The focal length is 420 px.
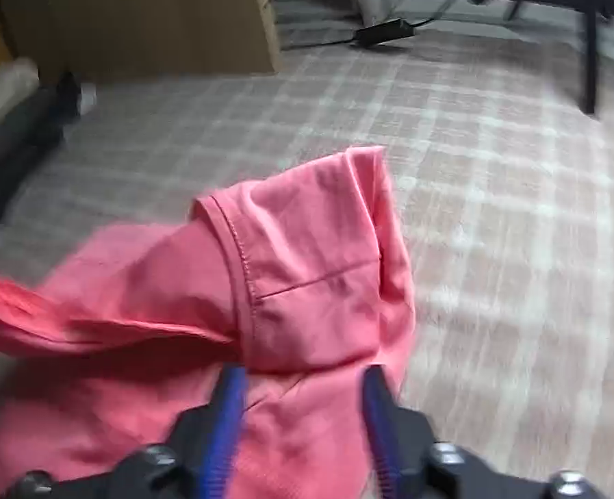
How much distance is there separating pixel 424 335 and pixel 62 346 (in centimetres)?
21.3

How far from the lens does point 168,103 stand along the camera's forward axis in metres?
0.48

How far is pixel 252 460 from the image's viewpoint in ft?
0.62

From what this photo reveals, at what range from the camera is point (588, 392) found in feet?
0.63

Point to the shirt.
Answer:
(231,328)

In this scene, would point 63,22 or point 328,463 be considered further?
point 63,22

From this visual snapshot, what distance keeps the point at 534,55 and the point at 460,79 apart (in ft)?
0.34

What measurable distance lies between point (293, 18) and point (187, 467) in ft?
1.84

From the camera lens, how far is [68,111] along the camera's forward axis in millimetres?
512

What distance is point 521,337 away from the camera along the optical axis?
22.4cm

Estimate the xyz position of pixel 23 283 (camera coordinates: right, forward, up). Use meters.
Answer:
(-0.288, 0.361, -0.032)

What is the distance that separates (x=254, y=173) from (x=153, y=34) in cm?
30.6

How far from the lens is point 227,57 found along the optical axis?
46.3cm

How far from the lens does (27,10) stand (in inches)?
21.70

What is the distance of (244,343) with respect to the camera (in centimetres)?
20.6

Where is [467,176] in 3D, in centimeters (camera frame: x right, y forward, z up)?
(12.2, 30.5, 5.6)

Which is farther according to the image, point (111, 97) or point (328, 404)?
point (111, 97)

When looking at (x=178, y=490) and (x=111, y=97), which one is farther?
(x=111, y=97)
